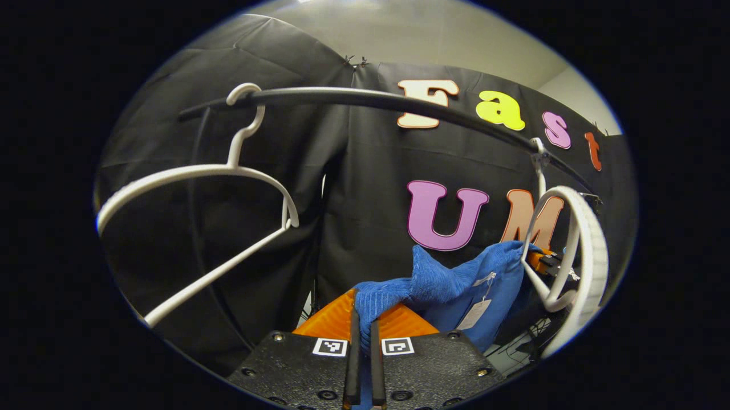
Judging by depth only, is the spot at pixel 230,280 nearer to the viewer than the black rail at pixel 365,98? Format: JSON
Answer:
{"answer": false}
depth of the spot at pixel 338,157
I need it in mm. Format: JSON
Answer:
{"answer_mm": 727}
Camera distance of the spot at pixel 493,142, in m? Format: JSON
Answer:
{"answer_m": 0.528}
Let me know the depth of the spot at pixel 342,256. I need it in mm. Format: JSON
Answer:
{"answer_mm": 765}
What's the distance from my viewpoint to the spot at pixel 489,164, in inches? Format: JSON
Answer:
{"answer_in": 21.3}
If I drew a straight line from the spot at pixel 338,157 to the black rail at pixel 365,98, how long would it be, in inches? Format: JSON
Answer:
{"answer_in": 25.0}
